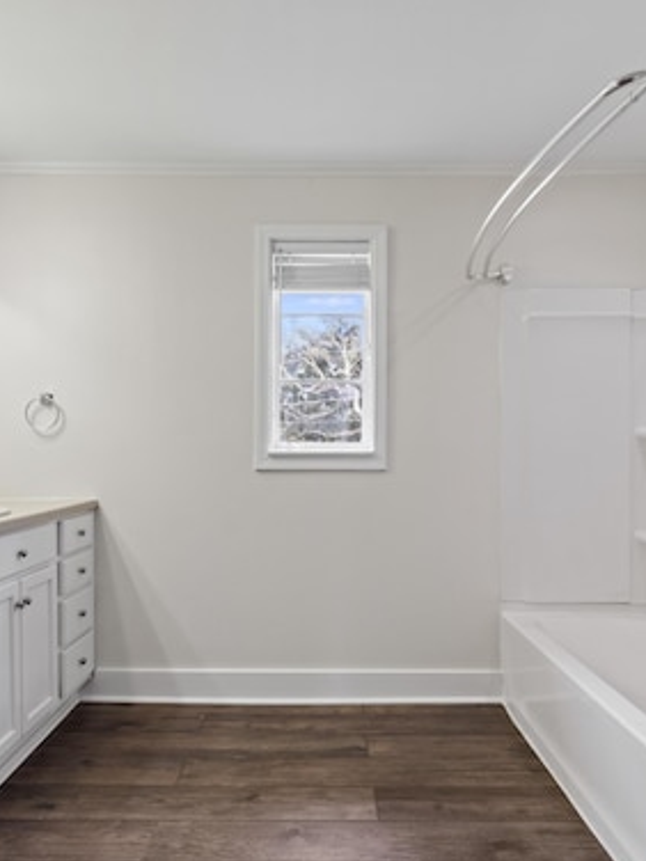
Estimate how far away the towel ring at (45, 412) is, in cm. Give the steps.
Endpoints: (45, 391), (45, 438)
Physical size ~ 20.3 cm
Size in the image = 438 - 391 = 47 px
Focal length ~ 630 px
Distance from the camera = focal length * physical size / size in the image = 630 * 20.3 / 47 = 272.1 cm
